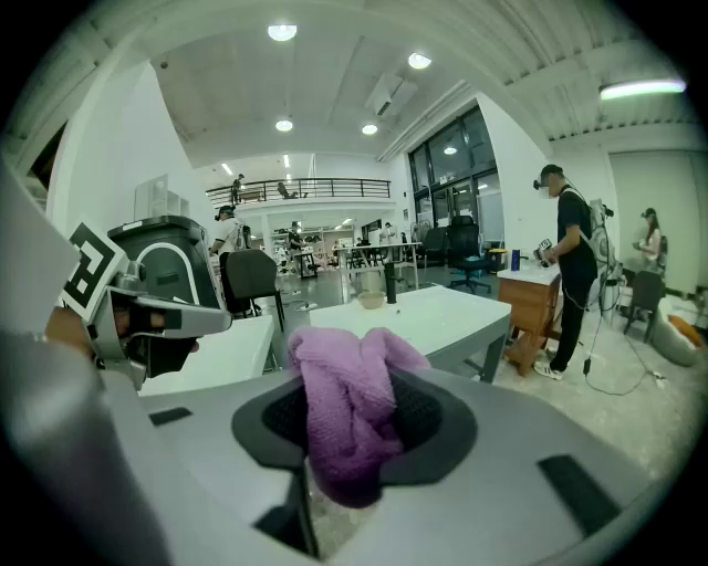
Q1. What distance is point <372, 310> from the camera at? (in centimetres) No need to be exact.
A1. Around 61 centimetres.

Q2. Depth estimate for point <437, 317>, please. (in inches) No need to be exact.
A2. Around 20 inches.

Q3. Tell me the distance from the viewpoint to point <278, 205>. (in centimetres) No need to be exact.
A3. Around 473 centimetres.

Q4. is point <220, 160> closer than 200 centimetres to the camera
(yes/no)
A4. No.

